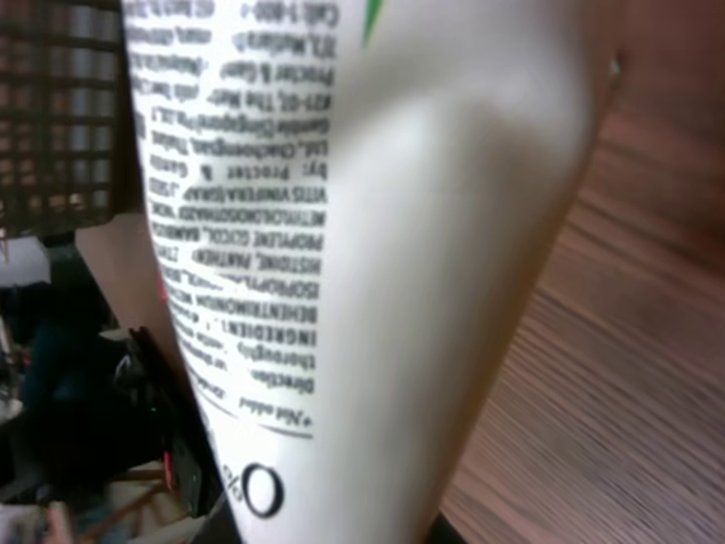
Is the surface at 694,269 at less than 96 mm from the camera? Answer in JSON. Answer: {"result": false}
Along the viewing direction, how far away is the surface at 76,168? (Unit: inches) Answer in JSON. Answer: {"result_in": 19.1}
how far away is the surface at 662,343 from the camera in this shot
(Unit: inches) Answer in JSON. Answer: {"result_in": 6.8}
